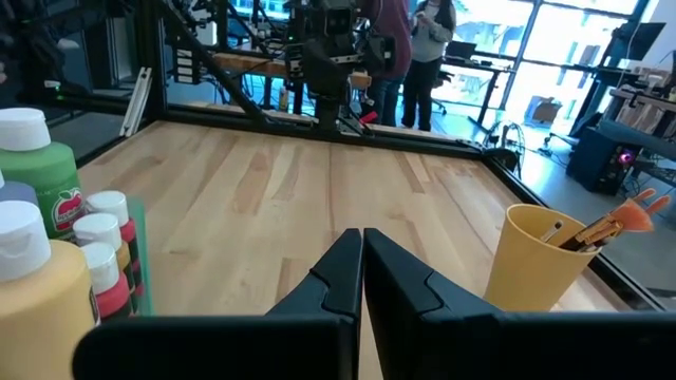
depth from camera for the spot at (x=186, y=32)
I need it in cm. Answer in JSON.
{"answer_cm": 66.3}
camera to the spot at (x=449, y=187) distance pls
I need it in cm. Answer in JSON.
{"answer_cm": 63.1}
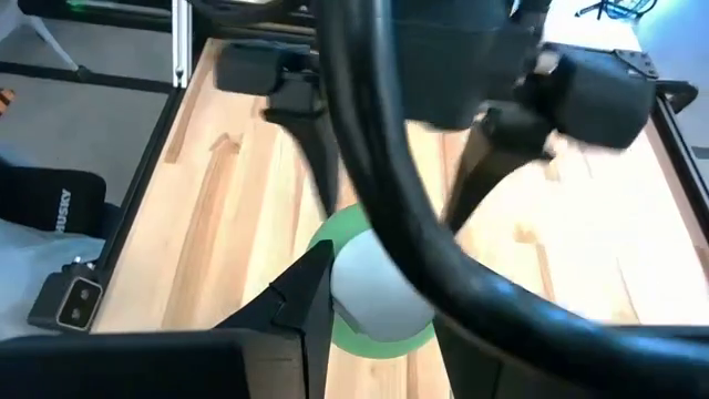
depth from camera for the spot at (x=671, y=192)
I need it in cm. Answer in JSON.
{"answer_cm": 50.8}
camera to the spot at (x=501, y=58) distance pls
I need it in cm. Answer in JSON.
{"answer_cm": 10.4}
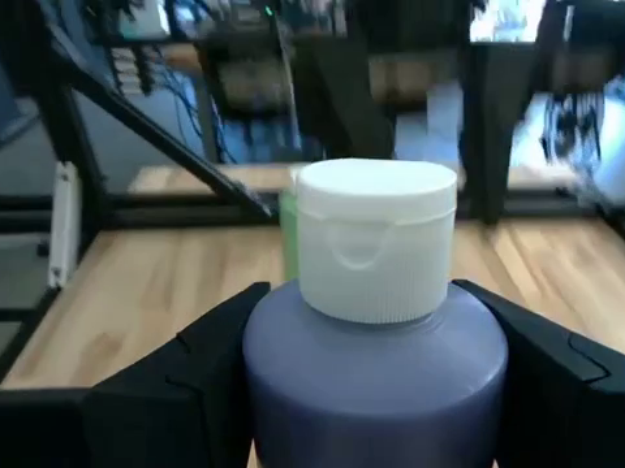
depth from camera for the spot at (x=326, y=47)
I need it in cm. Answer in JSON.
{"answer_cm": 15.8}
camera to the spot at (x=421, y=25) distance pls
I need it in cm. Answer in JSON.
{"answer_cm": 17.2}
